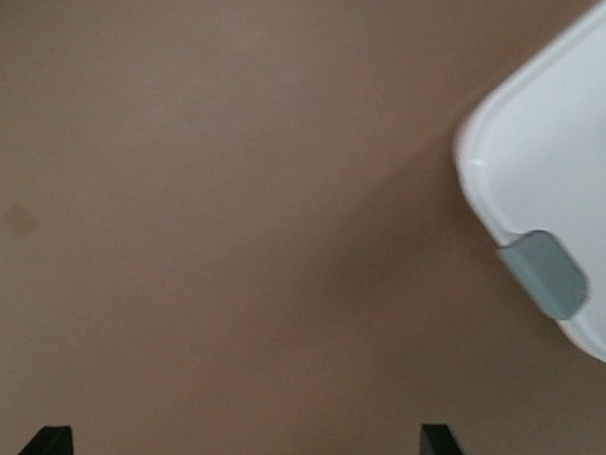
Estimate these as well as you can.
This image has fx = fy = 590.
The distance from the camera to pixel (93, 322) is fifty-seven centimetres.
The range from the camera to pixel (356, 81) is fifty-two centimetres.
The distance from pixel (356, 81) to pixel (271, 240) is seventeen centimetres.
The distance between the lens and pixel (187, 40) is fifty-one centimetres.
The range from the camera to pixel (9, 281) is fifty-six centimetres.
Pixel (271, 240) sits fifty-five centimetres from the camera.
The photo places pixel (403, 251) at a depth of fifty-six centimetres.
